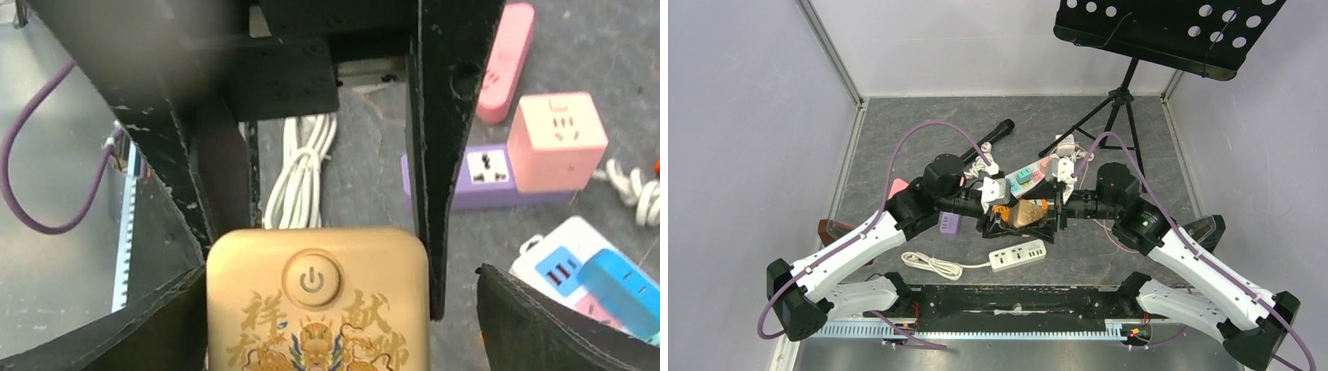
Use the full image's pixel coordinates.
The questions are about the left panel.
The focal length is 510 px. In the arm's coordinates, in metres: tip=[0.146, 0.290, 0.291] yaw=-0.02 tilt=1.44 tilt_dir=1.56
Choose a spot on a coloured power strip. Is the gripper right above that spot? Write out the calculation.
Coloured power strip: pixel (549, 254)
Spot straight below the gripper: (345, 276)
Offset right in the picture ≈ 0.147 m
Offset up in the picture ≈ 0.129 m
Picture right, in the arm's axes = (cos(yaw), sin(yaw)) = (cos(-0.02), sin(-0.02)) = (1.000, -0.020)
Picture up, in the arm's axes = (-sin(yaw), cos(yaw)) = (0.020, 1.000)
Move = offset right × picture right + offset up × picture up = 0.147 × (1.000, -0.020) + 0.129 × (0.020, 1.000) = (0.150, 0.126) m
Target = tip + move = (0.146, 0.290) + (0.150, 0.126) = (0.296, 0.416) m
Length of the move = √(0.150² + 0.126²) = 0.196 m
Lined up (within 0.02 m)? 0.196 ≥ 0.02, so no
